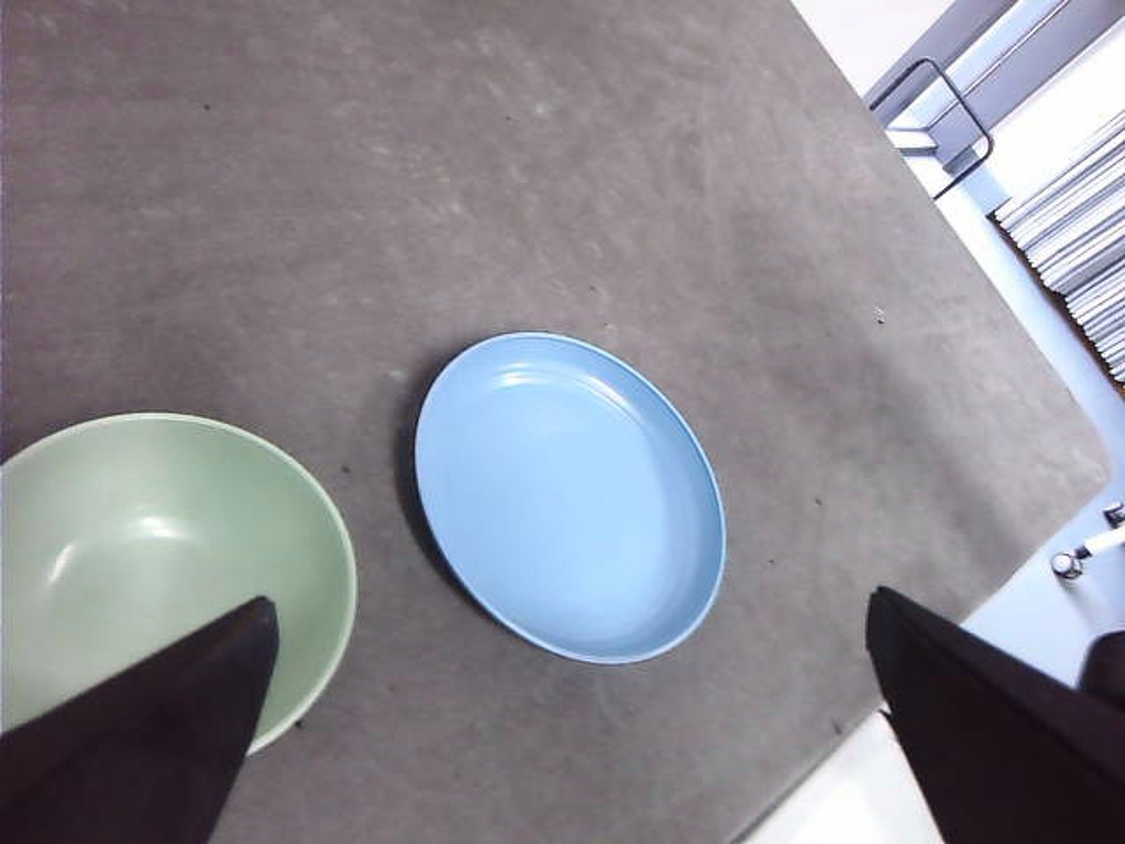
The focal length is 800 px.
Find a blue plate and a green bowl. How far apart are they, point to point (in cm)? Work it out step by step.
Blue plate: at (566, 496), depth: about 46.7 cm
Green bowl: at (150, 545), depth: about 34.0 cm
Difference across the image: about 17.5 cm
Depth difference = 46.7 - 34.0 = 12.7 cm
Straight-line distance = sqrt(difference across the image^2 + depth difference^2) = sqrt(17.5^2 + 12.7^2) = 21.6 cm
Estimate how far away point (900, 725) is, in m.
0.110
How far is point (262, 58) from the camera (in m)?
0.516
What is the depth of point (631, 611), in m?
0.445
